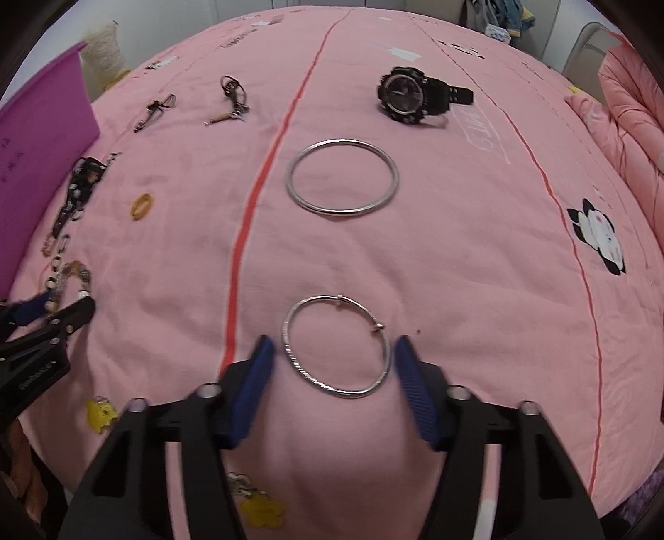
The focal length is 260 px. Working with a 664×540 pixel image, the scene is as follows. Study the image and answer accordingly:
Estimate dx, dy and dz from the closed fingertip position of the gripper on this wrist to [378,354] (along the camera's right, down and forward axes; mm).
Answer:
(19, -5, -19)

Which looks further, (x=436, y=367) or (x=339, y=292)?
(x=339, y=292)

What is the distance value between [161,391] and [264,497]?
0.071 meters

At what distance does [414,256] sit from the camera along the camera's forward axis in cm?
13.0

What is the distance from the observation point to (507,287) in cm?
12.3

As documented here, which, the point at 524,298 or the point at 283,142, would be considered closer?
the point at 524,298

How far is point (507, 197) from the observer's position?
0.152 m

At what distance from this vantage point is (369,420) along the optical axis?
98mm

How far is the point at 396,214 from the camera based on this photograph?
0.141 metres

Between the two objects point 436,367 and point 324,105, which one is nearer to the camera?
point 436,367

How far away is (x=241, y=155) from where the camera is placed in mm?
164

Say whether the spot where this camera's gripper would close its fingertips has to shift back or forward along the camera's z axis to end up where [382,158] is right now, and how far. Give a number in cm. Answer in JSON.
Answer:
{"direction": "forward", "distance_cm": 3.2}

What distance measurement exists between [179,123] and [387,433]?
316 mm

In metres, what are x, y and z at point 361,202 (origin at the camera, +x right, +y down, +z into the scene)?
(0.016, -0.048, 0.144)

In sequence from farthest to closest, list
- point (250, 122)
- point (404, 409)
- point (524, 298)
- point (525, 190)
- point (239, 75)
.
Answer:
point (239, 75)
point (250, 122)
point (525, 190)
point (524, 298)
point (404, 409)

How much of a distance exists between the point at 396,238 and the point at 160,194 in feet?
0.560

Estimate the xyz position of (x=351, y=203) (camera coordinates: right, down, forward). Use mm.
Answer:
(10, -46, 144)

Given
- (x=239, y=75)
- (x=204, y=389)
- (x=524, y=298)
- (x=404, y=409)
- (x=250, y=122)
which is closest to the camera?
(x=204, y=389)

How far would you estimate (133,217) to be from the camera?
0.144 meters

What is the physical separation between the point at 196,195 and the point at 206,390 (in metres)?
0.133

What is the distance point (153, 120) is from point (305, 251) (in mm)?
288

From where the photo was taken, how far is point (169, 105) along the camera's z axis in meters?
0.217

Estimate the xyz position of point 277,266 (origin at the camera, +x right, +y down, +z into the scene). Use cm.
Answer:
(-2.8, -0.9, 12.7)

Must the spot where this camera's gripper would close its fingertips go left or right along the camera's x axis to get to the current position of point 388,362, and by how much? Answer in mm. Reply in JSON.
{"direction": "right", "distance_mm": 23}

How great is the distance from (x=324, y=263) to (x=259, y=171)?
85 mm

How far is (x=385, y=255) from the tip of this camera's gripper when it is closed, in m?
0.057

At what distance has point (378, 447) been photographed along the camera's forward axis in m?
0.092
